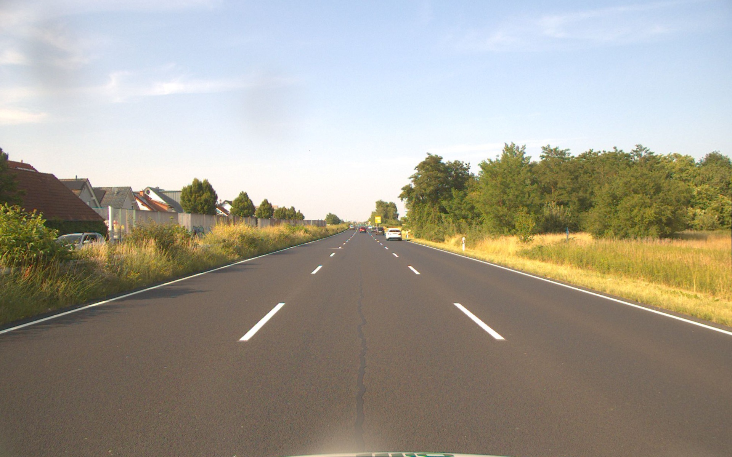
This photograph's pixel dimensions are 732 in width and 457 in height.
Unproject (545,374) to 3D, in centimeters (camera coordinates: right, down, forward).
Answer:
(182, 150, 647)

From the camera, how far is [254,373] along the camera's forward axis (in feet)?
21.1

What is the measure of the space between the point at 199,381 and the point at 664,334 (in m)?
6.70

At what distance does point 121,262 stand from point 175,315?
6274 millimetres

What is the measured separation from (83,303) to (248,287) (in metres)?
4.20

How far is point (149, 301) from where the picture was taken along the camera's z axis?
1253cm

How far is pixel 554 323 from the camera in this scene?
9896mm

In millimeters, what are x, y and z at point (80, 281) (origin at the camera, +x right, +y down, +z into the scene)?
(-6103, 1126, 12887)

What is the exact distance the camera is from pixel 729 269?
864 inches

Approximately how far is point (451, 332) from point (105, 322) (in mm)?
5479

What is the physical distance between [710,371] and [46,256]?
1160 cm

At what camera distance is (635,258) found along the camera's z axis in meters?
26.1

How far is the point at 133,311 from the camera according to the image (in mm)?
10978

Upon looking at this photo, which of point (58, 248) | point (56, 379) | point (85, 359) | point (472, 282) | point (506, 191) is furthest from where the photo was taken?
point (506, 191)

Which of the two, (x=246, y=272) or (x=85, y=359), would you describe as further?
(x=246, y=272)

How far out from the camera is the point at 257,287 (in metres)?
15.6

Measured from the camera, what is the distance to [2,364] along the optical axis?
689cm

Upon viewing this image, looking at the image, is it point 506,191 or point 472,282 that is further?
point 506,191

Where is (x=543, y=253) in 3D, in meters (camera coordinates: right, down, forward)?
(10.06, 1.58, 36.08)

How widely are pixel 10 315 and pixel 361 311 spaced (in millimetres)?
5732

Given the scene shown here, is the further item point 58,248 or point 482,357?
point 58,248

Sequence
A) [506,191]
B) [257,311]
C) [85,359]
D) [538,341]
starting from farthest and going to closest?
1. [506,191]
2. [257,311]
3. [538,341]
4. [85,359]

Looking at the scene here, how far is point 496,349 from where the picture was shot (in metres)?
7.82
